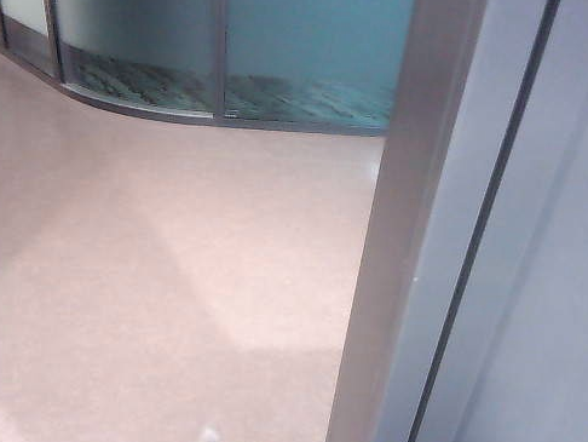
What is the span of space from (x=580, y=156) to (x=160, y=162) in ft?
6.86

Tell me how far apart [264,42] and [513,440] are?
7.851ft

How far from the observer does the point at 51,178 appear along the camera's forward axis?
6.586ft

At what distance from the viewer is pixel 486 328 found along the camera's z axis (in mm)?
271

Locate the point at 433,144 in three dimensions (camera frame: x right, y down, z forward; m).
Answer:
(0.059, -0.032, 0.234)

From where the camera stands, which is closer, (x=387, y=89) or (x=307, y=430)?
(x=307, y=430)

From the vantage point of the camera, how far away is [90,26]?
100.23 inches

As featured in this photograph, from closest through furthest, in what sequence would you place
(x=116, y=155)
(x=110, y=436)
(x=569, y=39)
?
(x=569, y=39) → (x=110, y=436) → (x=116, y=155)

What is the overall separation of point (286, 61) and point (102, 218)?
120.2 centimetres

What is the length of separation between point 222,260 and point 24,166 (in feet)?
3.08

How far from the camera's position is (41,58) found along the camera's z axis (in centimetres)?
283.0

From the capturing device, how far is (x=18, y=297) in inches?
56.47

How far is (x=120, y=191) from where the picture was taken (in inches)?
77.45

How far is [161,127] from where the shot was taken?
2518 millimetres

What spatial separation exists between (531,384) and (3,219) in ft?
5.89

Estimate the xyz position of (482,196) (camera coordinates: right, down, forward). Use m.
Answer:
(0.079, -0.010, 0.233)

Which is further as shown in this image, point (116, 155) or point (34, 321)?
point (116, 155)

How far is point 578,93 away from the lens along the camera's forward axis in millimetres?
215

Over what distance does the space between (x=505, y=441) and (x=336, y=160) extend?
6.941 ft

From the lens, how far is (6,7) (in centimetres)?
291.1

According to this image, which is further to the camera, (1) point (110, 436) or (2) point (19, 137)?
(2) point (19, 137)

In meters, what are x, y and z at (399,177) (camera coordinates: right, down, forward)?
(0.052, -0.021, 0.271)

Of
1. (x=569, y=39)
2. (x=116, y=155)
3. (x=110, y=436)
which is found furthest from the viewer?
(x=116, y=155)
